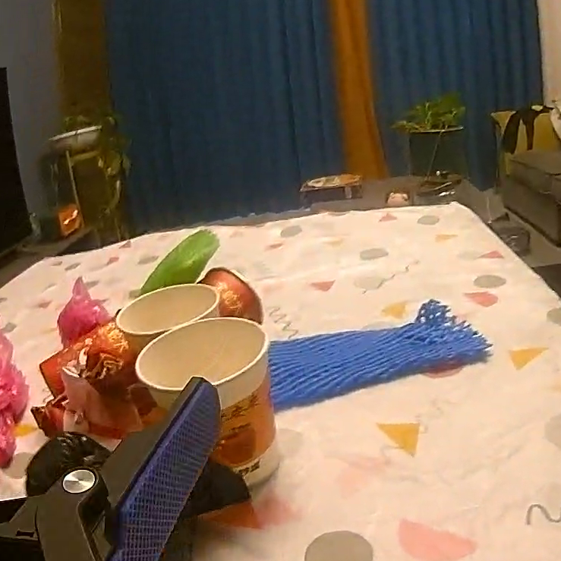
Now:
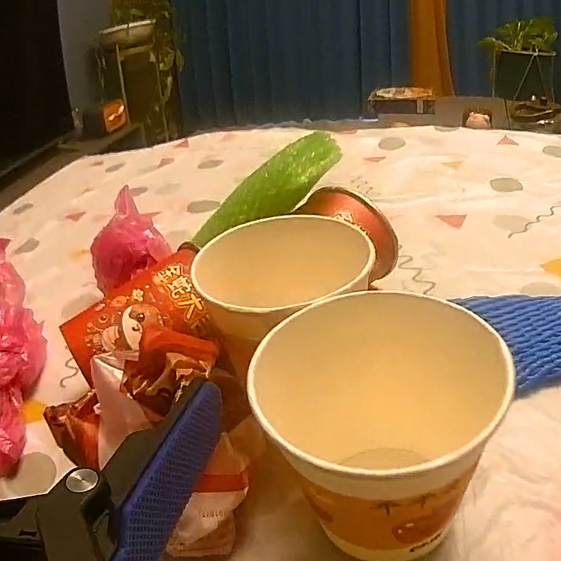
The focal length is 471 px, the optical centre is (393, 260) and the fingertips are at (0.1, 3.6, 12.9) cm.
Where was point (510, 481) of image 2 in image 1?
[321, 443]
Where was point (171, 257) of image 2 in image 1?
[110, 321]
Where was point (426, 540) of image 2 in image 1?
[247, 465]
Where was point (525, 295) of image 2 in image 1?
[358, 330]
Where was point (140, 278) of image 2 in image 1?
[90, 333]
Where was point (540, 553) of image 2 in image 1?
[333, 484]
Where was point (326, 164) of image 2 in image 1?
[208, 251]
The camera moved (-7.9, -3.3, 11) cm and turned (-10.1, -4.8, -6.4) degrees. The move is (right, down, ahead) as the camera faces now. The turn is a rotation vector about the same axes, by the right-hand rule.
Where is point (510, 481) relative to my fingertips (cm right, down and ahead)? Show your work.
Same point in image 1: (321, 443)
Lens distortion: too large to triangulate
Estimated depth ≈ 17.4 cm
Right of the camera ≈ 4.8 cm
Down from the camera ≈ 9.1 cm
From the fingertips = (right, down, depth) - fingertips = (4.8, 9.1, 17.4) - (0.1, 3.6, 12.9) = (4.7, 5.5, 4.5) cm
Would closing now pinch that exact spot? no
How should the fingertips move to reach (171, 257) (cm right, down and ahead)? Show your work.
Same point in image 1: (110, 321)
Lens distortion: too large to triangulate
Estimated depth ≈ 22.2 cm
Right of the camera ≈ -11.4 cm
Down from the camera ≈ -0.1 cm
From the fingertips = (right, down, depth) - fingertips = (-11.4, -0.1, 22.2) - (0.1, 3.6, 12.9) = (-11.5, -3.7, 9.3) cm
Would closing now pinch that exact spot? no
